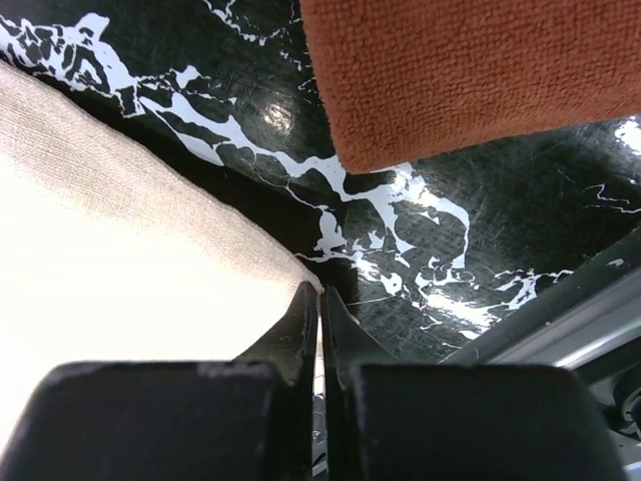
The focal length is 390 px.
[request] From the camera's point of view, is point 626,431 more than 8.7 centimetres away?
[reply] Yes.
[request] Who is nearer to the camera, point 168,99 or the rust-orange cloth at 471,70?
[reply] The rust-orange cloth at 471,70.
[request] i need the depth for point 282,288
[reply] 15.9 centimetres.
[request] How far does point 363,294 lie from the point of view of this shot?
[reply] 16.5 centimetres.
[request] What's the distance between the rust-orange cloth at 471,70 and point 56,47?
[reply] 11.2 centimetres.
